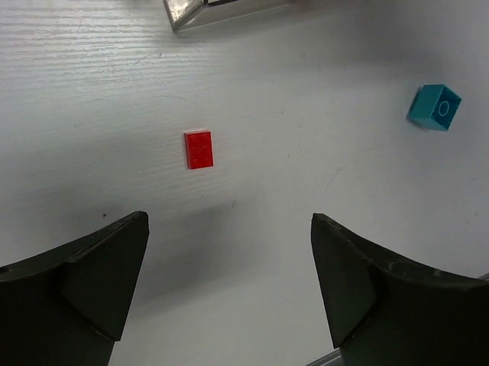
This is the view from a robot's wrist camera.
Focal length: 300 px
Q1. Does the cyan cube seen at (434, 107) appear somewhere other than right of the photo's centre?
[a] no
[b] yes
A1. a

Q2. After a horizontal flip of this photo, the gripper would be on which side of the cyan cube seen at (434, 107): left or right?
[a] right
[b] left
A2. a

